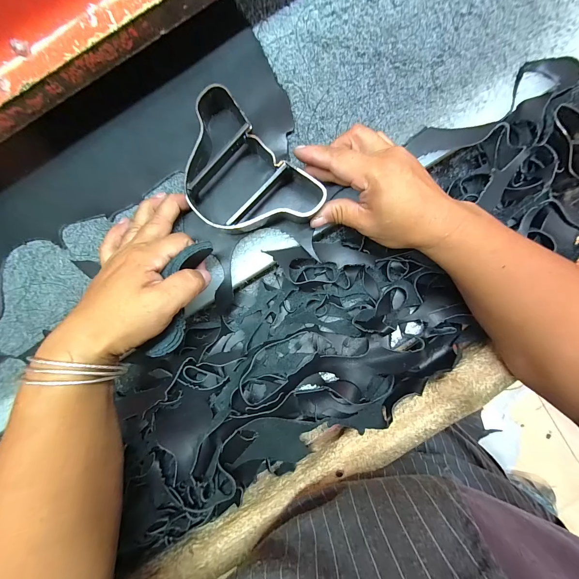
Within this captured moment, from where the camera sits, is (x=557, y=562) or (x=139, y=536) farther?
(x=139, y=536)

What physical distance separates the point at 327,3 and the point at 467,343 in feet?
1.219

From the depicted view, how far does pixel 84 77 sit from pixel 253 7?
6.84 inches

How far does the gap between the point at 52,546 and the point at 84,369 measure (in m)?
0.106

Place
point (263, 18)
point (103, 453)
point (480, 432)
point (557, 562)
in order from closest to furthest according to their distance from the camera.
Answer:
point (557, 562) → point (103, 453) → point (263, 18) → point (480, 432)

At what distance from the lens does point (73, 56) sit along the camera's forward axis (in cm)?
20.0

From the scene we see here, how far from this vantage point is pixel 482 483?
10.31 inches

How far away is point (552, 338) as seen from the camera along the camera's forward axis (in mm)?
198

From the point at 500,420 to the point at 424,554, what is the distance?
1.574 meters

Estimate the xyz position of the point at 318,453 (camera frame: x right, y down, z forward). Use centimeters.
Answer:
(3.0, 17.0, 28.2)

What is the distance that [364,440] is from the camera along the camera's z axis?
0.269 m

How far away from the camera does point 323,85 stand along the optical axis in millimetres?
270

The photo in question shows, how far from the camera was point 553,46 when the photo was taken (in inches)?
10.60

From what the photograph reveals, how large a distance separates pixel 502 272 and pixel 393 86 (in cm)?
20.6

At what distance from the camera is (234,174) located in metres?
0.275

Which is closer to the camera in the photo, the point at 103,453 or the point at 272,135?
the point at 103,453

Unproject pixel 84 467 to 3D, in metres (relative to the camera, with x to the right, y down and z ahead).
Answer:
(-0.140, 0.121, 0.186)

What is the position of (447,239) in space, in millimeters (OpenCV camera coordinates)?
(127, -40, 219)

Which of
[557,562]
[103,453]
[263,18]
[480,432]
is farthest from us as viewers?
[480,432]

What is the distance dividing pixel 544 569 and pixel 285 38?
1.368ft

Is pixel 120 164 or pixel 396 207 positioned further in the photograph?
pixel 120 164

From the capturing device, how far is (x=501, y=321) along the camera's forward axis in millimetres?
224

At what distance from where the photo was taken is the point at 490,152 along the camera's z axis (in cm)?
28.5
